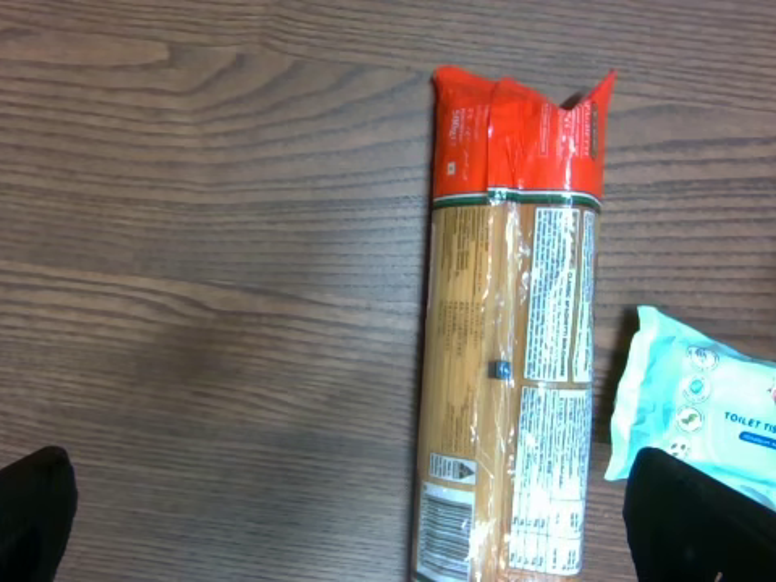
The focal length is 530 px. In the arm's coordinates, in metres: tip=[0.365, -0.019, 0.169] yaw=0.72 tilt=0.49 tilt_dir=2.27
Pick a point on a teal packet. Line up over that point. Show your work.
Teal packet: at (747, 417)
Going straight down, the gripper lands at: (337, 367)
Offset right in the picture: about 0.197 m
Offset up in the picture: about -0.021 m
Picture right, in the arm's axes = (cos(yaw), sin(yaw)) = (cos(0.72), sin(0.72)) = (0.752, 0.659)
Picture up, in the arm's axes = (-sin(yaw), cos(yaw)) = (-0.659, 0.752)
Move = offset right * picture right + offset up * picture up = 0.197 * (0.752, 0.659) + (-0.021) * (-0.659, 0.752) = (0.162, 0.114) m
Target = tip + move = (0.365, -0.019) + (0.162, 0.114) = (0.527, 0.095) m
Length of the move = sqrt(0.162^2 + 0.114^2) = 0.198 m
Lined up already (within 0.02 m)? 0.198 >= 0.02, so no
